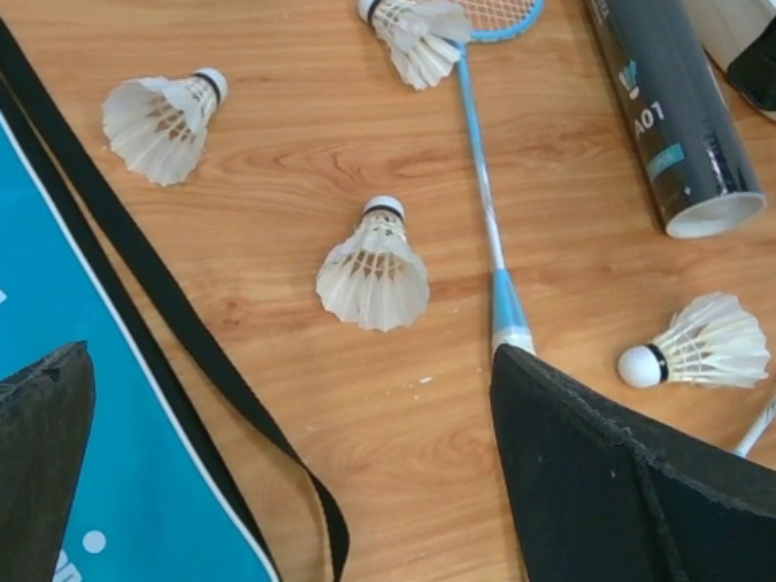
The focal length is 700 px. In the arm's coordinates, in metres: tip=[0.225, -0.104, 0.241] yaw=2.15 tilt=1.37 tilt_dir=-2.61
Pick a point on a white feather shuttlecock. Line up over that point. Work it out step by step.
White feather shuttlecock: pixel (705, 350)
Where the gripper would land: (184, 511)
Gap right in the picture ≈ 0.318 m
Gap up in the picture ≈ 0.108 m
Picture right, in the arm's axes = (cos(yaw), sin(yaw)) = (cos(2.15), sin(2.15)) = (-0.547, 0.837)
Picture up, in the arm's axes = (-sin(yaw), cos(yaw)) = (-0.837, -0.547)
Move = gap right · picture right + gap up · picture up = 0.318 · (-0.547, 0.837) + 0.108 · (-0.837, -0.547) = (-0.264, 0.207) m
Goal = tip + move = (0.225, -0.104) + (-0.264, 0.207) = (-0.039, 0.103) m
Distance to move = √((-0.264)² + 0.207²) = 0.335 m
Already lined up (within 0.02 m)? 0.335 ≥ 0.02, so no
